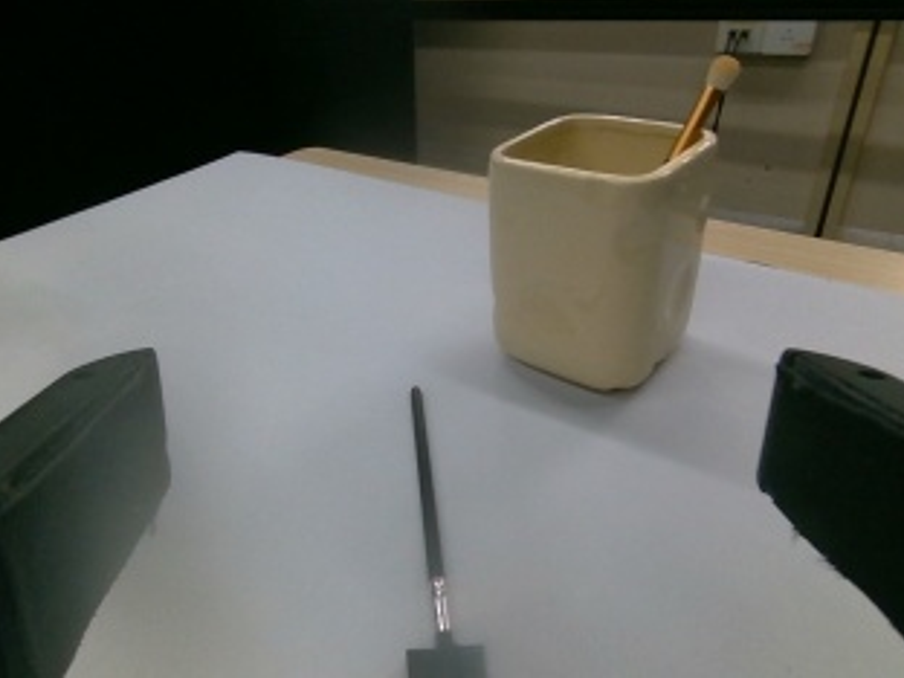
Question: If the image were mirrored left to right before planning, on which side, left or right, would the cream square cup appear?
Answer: left

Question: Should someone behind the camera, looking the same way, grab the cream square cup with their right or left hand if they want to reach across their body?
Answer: left

